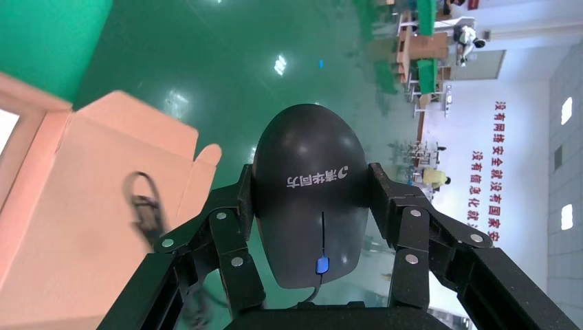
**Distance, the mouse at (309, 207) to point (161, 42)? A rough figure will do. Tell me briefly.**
Looks like 49 centimeters.

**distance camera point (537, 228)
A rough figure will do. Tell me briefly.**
Looks like 440 centimeters.

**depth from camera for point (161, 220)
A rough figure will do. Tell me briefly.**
Around 42 centimeters.

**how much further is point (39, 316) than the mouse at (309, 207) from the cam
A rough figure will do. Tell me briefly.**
About 18 centimeters.

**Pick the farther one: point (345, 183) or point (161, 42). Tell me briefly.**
Point (161, 42).

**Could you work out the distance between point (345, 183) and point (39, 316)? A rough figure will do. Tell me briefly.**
Around 37 centimeters, point to point.

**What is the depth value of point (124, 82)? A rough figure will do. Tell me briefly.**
45 centimeters from the camera.

